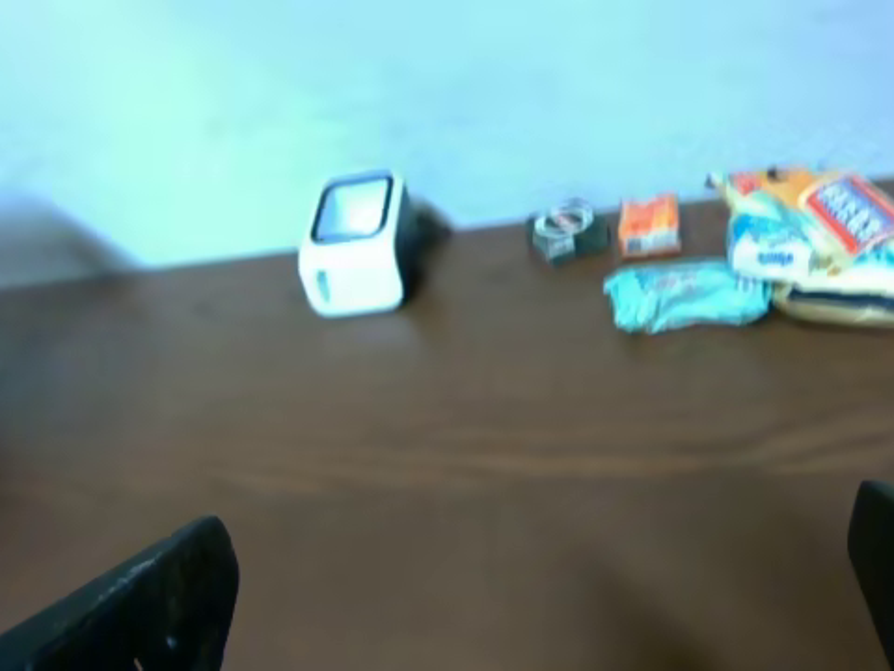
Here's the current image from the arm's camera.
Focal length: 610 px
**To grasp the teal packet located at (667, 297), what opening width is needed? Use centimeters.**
4.6

